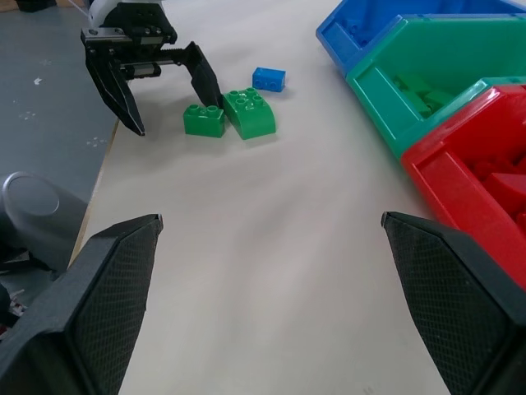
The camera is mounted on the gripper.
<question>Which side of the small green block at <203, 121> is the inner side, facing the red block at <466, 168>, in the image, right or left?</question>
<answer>right</answer>
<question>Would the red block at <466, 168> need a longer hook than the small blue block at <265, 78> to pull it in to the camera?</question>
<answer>no</answer>
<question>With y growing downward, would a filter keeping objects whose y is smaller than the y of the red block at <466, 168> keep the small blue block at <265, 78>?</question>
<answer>yes</answer>
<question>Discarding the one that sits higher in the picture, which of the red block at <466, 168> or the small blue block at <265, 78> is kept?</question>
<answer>the red block</answer>
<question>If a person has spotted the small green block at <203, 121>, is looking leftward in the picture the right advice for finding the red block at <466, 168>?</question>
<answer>no</answer>
